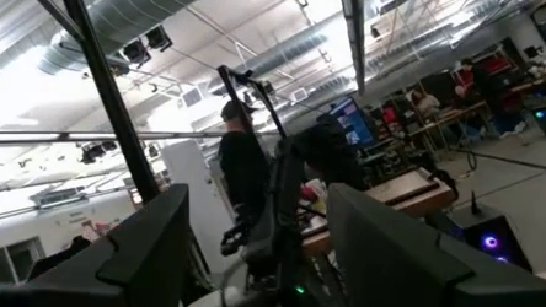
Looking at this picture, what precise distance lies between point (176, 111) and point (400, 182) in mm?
4022

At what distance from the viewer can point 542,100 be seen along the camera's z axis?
595.1cm

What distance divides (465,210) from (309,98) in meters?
3.575

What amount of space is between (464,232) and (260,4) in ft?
9.718

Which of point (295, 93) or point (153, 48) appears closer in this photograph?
point (153, 48)

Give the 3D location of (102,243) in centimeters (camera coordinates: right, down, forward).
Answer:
(-2.9, 1.5, 6.6)

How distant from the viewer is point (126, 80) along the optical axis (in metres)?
4.543

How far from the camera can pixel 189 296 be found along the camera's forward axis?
778mm

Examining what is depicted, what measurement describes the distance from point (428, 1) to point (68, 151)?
5542 mm

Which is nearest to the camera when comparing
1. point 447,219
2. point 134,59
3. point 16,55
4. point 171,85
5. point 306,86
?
point 447,219

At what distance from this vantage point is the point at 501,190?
4519 mm

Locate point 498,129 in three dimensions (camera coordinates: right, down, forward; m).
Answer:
(3.238, -0.359, 6.141)

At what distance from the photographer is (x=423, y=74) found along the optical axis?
6.284 metres

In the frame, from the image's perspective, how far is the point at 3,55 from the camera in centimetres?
285.3

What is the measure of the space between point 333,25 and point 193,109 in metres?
2.265

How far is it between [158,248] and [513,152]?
21.569ft

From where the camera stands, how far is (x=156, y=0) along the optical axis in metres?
2.716

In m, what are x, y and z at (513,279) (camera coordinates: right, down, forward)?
(0.036, 0.019, 0.066)

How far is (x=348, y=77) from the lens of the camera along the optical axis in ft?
19.946

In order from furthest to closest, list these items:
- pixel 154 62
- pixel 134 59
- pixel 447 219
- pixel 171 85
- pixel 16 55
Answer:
1. pixel 171 85
2. pixel 154 62
3. pixel 134 59
4. pixel 16 55
5. pixel 447 219

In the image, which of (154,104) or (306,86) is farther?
(306,86)

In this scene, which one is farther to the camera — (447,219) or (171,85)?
(171,85)

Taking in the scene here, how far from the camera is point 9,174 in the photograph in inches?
196.73
